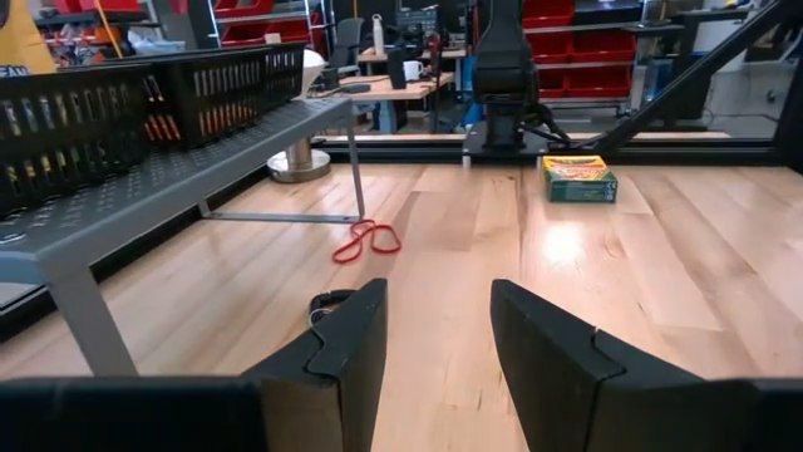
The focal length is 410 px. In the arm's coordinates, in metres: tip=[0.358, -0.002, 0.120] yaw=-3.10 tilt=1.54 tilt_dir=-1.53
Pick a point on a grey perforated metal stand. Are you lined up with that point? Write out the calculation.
Grey perforated metal stand: at (63, 236)
Where the gripper would land, going straight down: below the picture
Error right in the picture ≈ -0.137 m
Error up in the picture ≈ 0.044 m
Picture right, in the arm's axes = (cos(yaw), sin(yaw)) = (cos(-3.10), sin(-3.10)) = (-0.999, -0.042)
Picture up, in the arm's axes = (-sin(yaw), cos(yaw)) = (0.042, -0.999)
Move = error right · picture right + error up · picture up = -0.137 · (-0.999, -0.042) + 0.044 · (0.042, -0.999) = (0.139, -0.038) m
New position = tip + move = (0.358, -0.002) + (0.139, -0.038) = (0.497, -0.040) m
Distance to move = √(0.139² + (-0.038)²) = 0.144 m
Lined up (within 0.02 m)? 0.144 ≥ 0.02, so no
